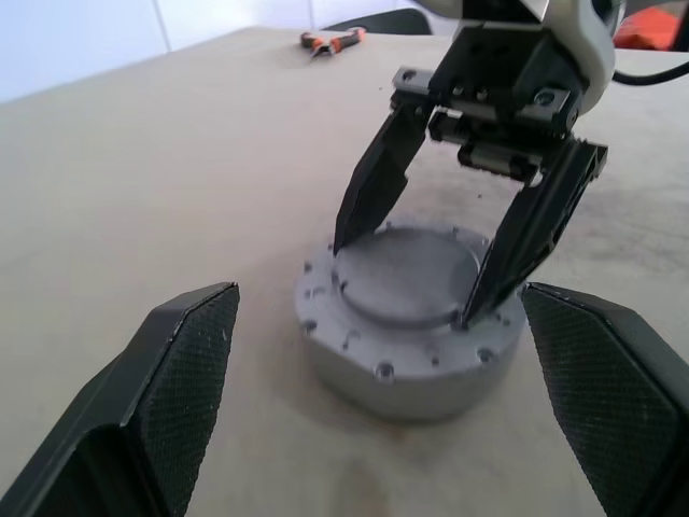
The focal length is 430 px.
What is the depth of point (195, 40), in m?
0.738
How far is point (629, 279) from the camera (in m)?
0.203
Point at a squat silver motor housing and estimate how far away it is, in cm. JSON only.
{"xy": [379, 306], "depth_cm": 15.6}
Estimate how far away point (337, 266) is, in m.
0.178
